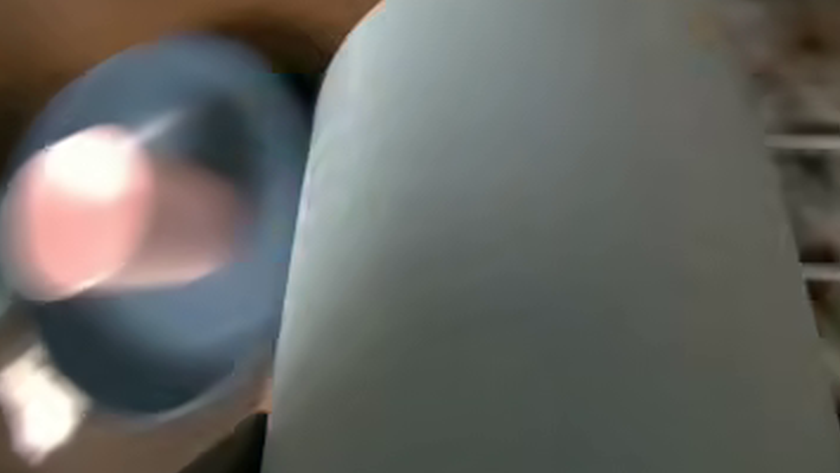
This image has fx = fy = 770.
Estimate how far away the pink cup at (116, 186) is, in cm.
38.3
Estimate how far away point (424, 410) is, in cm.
6.7
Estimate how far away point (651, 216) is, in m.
0.078
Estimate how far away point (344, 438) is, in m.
0.070
